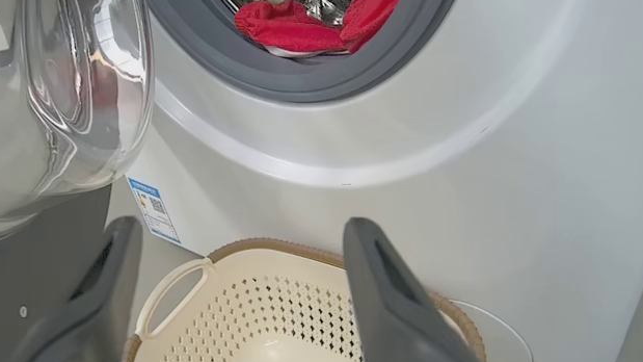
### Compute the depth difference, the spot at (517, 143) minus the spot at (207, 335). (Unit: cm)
-19.5cm.

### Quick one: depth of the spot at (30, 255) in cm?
I'd say 29.7cm.

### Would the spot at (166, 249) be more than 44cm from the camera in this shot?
Yes.

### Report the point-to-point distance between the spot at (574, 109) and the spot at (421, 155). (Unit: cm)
Just about 11.1cm.

